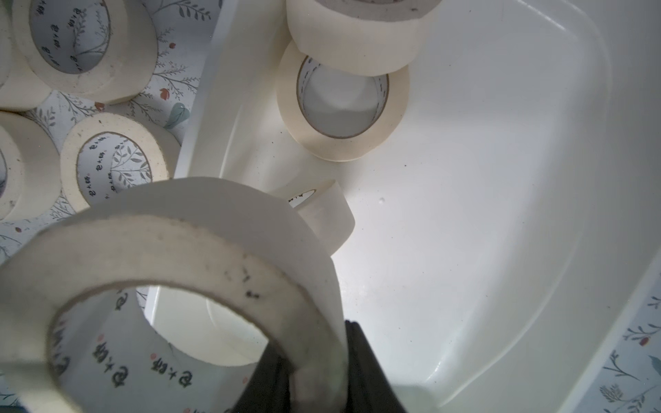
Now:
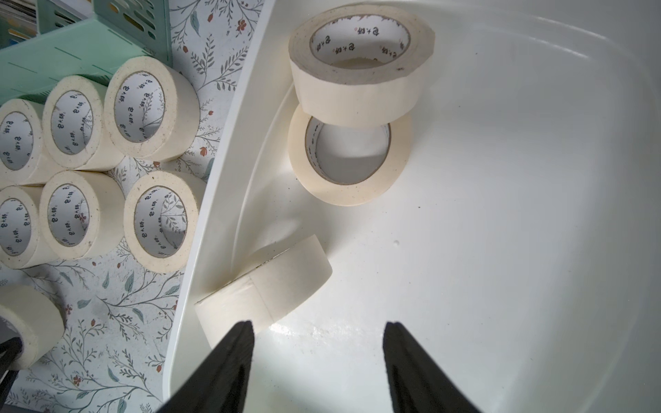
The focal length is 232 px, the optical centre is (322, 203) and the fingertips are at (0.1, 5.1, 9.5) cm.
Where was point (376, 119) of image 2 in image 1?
[382, 66]
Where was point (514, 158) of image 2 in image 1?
[493, 118]
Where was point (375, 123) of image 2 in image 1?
[379, 71]
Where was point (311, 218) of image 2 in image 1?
[297, 174]
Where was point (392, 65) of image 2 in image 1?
[405, 4]
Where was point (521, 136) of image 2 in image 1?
[501, 98]
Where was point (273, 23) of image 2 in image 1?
out of view
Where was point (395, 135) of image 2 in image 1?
[392, 88]
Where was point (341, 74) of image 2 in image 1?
[351, 6]
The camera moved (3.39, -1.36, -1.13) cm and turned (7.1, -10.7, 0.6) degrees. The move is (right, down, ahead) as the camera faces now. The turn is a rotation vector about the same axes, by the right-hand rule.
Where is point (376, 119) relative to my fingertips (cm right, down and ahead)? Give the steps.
Same point in image 1: (382, 66)
Lens distortion: small
Without the rotation = (382, 66) rotated by (-7.1, 10.7, -0.6) degrees = (424, 94)
Disparity in x = 424 - 376 = 48 px
Pixels from centre = 424 - 322 = 102 px
Depth = (focal length · move right - pixels from centre · move ahead) / disparity = (232 · 3.39 - 102 · (-1.13)) / 48 = (786.48 - (-115.26)) / 48 = 901.74 / 48 = 18.8 cm
Right of the camera ≈ 4.4 cm
Down from the camera ≈ -6.4 cm
From the fingertips = (right, down, depth) - fingertips = (4.4, -6.4, 18.8) - (0.1, 5.1, 9.5) = (4.3, -11.5, 9.3) cm
Would closing now pinch that exact spot? no
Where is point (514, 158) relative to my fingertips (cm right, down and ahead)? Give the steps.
Same point in image 1: (493, 118)
Lens distortion: small
Without the rotation = (493, 118) rotated by (-7.1, 10.7, -0.6) degrees = (561, 135)
Disparity in x = 561 - 514 = 47 px
Pixels from centre = 561 - 322 = 239 px
Depth = (focal length · move right - pixels from centre · move ahead) / disparity = (232 · 3.39 - 239 · (-1.13)) / 47 = (786.48 - (-270.07)) / 47 = 1056.55 / 47 = 22.5 cm
Right of the camera ≈ 18.8 cm
Down from the camera ≈ -4.1 cm
From the fingertips = (right, down, depth) - fingertips = (18.8, -4.1, 22.5) - (0.1, 5.1, 9.5) = (18.7, -9.2, 13.0) cm
Would closing now pinch that exact spot? no
